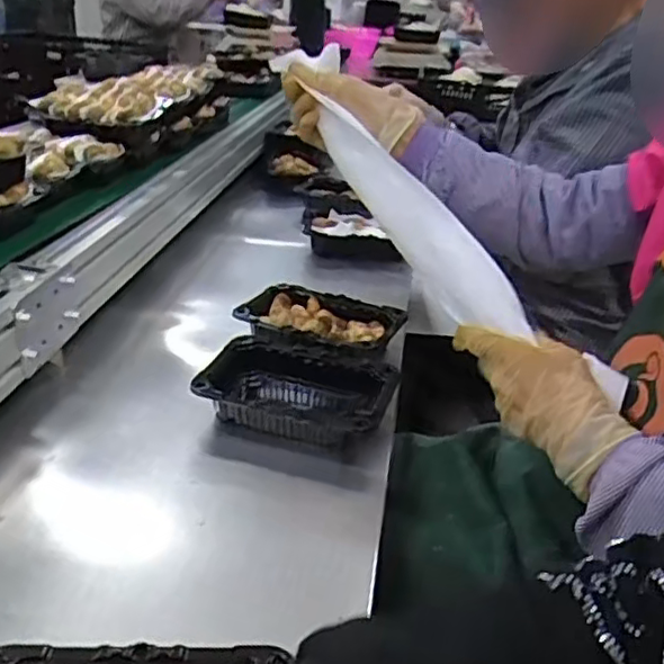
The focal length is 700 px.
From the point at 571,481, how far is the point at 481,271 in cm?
23.2

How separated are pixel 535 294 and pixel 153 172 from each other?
0.606 m

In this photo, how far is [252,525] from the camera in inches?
22.40

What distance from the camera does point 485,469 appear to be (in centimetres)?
68.9

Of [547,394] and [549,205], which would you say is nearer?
[547,394]

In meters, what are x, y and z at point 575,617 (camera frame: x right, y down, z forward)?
(0.107, 0.125, 0.307)

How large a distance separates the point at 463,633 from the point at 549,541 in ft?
0.986

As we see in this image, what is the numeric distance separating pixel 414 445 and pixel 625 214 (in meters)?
0.315

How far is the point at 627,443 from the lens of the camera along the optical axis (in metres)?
0.493

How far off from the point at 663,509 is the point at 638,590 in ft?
0.630

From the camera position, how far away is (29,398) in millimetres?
706

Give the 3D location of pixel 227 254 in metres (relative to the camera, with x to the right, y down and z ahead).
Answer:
(-0.178, -0.132, 1.195)

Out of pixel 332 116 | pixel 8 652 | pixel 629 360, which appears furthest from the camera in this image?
pixel 332 116

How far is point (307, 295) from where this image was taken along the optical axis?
0.898 meters

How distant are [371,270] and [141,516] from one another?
60.1cm

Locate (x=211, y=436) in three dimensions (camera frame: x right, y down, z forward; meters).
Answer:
(-0.114, 0.098, 0.658)

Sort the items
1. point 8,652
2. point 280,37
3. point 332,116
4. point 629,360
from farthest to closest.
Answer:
point 280,37, point 332,116, point 629,360, point 8,652

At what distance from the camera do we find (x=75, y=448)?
0.664 meters

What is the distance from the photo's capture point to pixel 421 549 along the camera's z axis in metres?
0.615

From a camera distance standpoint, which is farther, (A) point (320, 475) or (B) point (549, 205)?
(B) point (549, 205)

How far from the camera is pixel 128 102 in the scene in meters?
1.002

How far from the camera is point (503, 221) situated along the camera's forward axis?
76.3 centimetres

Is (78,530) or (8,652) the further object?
(78,530)
